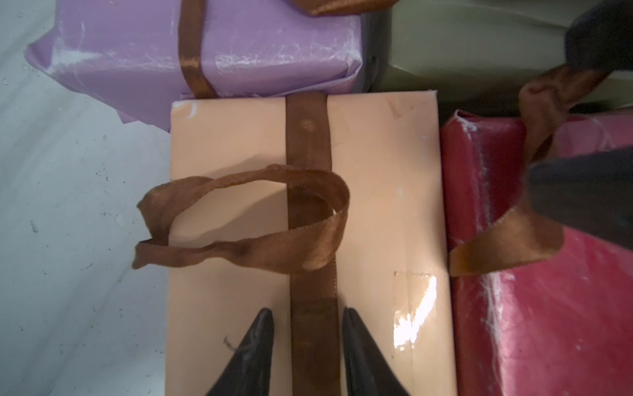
Query: If x were measured rightward from the left edge, which of the brown ribbon at pixel 522,240 and the image centre would have the higher x, the object or the centre?
Result: the object
Query: Which way should a virtual pan shift the view, right or left, so that the brown ribbon at pixel 522,240 drifts toward the centre?
Result: right
